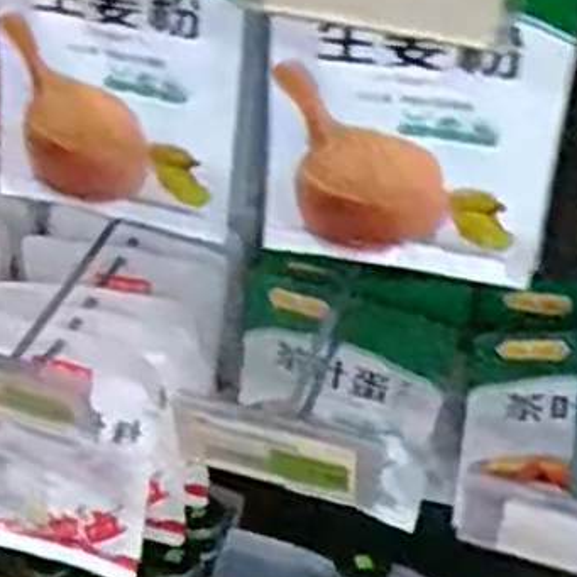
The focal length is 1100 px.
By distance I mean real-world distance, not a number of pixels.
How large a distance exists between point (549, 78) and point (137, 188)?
213mm

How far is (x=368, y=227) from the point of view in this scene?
1.829 feet

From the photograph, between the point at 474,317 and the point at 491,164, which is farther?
the point at 474,317

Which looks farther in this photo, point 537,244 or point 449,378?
point 449,378

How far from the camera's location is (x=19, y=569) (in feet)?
2.520

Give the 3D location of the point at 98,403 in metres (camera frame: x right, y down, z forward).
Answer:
(-0.111, 0.067, 0.644)

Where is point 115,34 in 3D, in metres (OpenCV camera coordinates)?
(-0.083, -0.122, 0.521)

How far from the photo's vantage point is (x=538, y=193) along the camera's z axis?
51.2 cm

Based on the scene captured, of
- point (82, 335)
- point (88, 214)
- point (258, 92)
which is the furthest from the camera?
point (88, 214)

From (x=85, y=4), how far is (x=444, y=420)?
34.0cm

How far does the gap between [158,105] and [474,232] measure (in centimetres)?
16.5

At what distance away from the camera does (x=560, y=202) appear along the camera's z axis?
51.1 centimetres

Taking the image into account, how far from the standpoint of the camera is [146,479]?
0.678 m

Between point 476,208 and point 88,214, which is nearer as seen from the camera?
point 476,208

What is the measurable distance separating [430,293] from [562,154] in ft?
0.580

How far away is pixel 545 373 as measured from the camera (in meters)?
0.663

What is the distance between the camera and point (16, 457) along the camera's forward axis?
0.673 metres

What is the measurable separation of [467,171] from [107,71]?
18.4 centimetres

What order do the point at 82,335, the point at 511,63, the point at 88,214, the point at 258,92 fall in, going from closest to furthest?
the point at 511,63 → the point at 258,92 → the point at 82,335 → the point at 88,214

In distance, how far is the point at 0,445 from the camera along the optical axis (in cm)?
66.7

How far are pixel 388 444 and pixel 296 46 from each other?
0.973 ft

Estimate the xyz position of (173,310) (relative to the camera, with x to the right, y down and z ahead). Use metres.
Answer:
(-0.068, 0.013, 0.653)

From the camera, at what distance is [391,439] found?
0.700m
